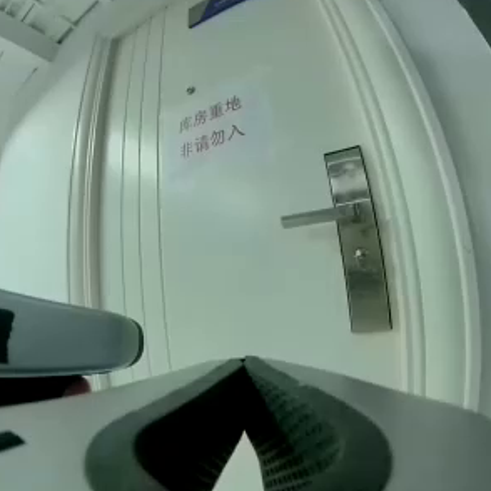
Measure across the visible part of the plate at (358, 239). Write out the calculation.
Real size ≈ 7.1 cm
Opposite edges: (339, 245), (380, 236)
Apparent size = √((380 - 339)² + (245 - 236)²) = 42 px
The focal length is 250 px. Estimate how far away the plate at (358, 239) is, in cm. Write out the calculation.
Depth = focal length × real size / apparent size = 250 × 7.1 / 42 = 42.3 cm
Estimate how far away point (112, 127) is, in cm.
80.4
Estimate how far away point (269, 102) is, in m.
0.527
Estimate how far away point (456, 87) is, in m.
0.323
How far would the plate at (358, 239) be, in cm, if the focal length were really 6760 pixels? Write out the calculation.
Depth = focal length × real size / apparent size = 6760 × 7.1 / 42 = 1142.8 cm
